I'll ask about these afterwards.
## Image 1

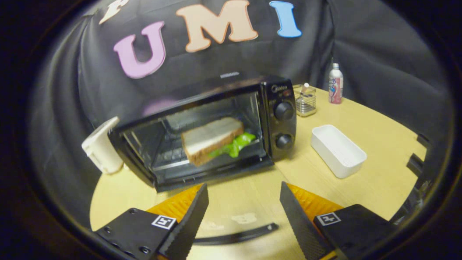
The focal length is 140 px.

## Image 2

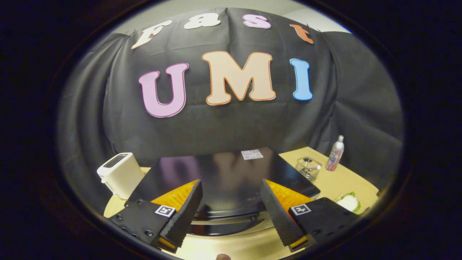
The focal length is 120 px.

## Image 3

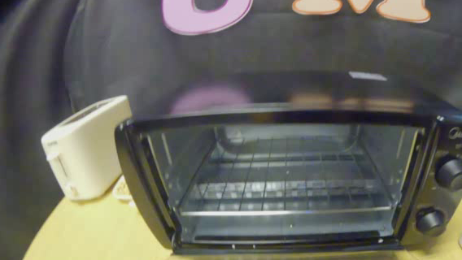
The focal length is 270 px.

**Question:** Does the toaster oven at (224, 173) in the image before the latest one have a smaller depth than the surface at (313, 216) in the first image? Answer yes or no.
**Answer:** No

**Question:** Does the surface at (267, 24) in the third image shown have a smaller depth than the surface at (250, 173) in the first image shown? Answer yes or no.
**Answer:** No

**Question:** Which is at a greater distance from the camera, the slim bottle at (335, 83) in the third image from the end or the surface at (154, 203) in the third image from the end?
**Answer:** The slim bottle at (335, 83) in the third image from the end

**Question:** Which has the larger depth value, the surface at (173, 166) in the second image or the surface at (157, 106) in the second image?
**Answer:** The surface at (157, 106) in the second image

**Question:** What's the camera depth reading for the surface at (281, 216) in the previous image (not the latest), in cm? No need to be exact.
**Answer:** Around 7 centimetres

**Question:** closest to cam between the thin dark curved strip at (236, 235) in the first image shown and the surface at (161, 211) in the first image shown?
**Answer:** The surface at (161, 211) in the first image shown

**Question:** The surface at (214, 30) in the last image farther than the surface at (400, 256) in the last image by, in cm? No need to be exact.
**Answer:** Around 46 centimetres

